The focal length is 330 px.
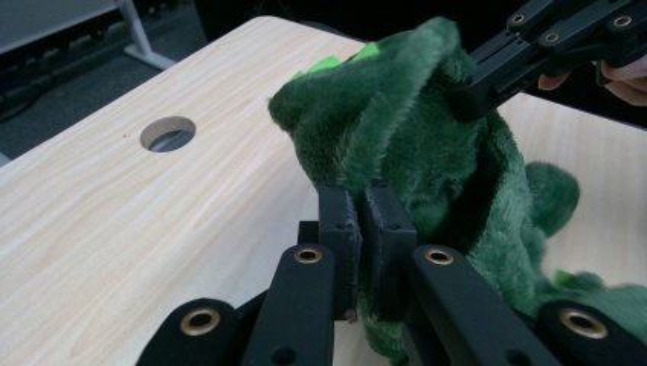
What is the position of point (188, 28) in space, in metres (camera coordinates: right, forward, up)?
(-0.731, 1.778, 0.838)

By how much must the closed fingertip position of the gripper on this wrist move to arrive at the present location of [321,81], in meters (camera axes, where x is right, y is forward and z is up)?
(-0.010, 0.003, 0.043)

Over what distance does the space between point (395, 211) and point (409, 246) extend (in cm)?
1.1

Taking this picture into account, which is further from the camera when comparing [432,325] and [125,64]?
[125,64]

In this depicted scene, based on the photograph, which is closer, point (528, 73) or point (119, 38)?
point (528, 73)

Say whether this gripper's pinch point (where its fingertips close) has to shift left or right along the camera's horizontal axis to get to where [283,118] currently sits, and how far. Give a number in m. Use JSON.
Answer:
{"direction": "left", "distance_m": 0.027}

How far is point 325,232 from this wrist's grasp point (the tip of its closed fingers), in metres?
0.04

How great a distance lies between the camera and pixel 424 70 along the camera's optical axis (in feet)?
0.31

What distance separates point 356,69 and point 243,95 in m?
0.26

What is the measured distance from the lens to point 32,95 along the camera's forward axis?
4.541 ft

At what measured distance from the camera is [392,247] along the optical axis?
3.06 inches

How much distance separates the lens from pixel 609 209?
10.38 inches

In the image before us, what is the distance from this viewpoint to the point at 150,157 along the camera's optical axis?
0.938 ft

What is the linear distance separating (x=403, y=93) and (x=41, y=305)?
246 millimetres

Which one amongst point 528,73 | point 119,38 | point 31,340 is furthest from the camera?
point 119,38

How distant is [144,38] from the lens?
1495 mm

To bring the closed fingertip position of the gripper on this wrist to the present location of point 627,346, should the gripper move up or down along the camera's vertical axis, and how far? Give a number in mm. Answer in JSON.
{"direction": "down", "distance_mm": 18}

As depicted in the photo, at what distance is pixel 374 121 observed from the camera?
0.320 ft

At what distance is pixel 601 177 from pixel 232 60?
15.28 inches

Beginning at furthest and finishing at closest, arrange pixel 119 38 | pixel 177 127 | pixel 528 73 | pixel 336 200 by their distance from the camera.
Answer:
pixel 119 38, pixel 177 127, pixel 528 73, pixel 336 200

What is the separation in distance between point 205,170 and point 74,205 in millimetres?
99

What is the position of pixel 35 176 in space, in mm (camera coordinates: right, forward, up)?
(-236, 270, 6)

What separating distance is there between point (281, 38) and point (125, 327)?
0.36 metres

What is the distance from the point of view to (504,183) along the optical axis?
147mm

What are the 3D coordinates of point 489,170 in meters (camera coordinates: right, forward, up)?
(0.082, 0.163, 0.007)

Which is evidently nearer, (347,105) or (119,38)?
(347,105)

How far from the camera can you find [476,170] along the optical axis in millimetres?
167
